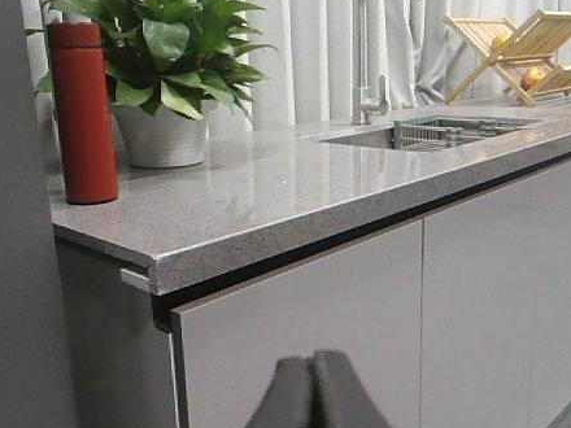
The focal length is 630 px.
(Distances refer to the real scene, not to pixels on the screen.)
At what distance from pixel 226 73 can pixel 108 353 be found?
1.690 ft

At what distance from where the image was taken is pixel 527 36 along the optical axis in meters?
1.89

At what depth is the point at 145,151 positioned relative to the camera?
1.08 meters

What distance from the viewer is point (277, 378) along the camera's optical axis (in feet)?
0.33

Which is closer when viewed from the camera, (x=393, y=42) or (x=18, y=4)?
(x=18, y=4)

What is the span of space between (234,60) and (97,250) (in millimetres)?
484

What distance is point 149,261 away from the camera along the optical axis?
24.72 inches

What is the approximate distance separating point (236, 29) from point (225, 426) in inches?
25.70

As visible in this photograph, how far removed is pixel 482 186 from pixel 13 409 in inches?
33.32

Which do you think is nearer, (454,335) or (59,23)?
(59,23)

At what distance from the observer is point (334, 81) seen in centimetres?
173.3

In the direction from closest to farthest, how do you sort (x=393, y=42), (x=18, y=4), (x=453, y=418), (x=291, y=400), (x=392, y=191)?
1. (x=291, y=400)
2. (x=18, y=4)
3. (x=392, y=191)
4. (x=453, y=418)
5. (x=393, y=42)

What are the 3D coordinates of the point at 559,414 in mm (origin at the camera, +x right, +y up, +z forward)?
(678, -495, 1546)

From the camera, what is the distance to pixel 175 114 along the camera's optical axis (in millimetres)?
1051

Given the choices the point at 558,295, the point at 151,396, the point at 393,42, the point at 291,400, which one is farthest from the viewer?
the point at 393,42

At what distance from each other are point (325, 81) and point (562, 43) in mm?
969

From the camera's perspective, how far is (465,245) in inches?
42.19

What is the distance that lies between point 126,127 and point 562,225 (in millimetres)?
947

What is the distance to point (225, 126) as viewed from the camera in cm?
149.8

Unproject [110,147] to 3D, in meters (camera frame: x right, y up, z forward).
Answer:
(-0.228, 0.087, 0.846)

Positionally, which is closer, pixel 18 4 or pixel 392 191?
pixel 18 4

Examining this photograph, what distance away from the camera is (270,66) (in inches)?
61.91

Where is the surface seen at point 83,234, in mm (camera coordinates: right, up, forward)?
(-222, -22, 714)
